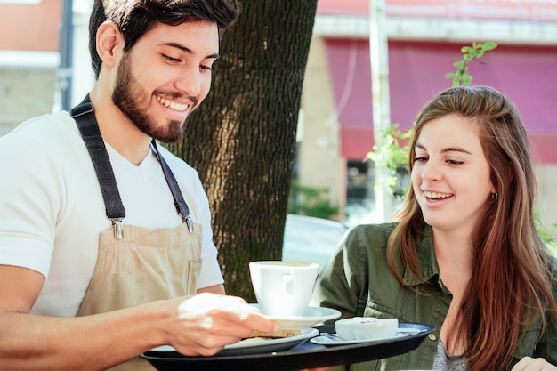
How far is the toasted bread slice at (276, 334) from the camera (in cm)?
174.3
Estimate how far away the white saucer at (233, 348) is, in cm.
171.5
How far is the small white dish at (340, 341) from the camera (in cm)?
182.2
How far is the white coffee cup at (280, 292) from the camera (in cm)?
175.7
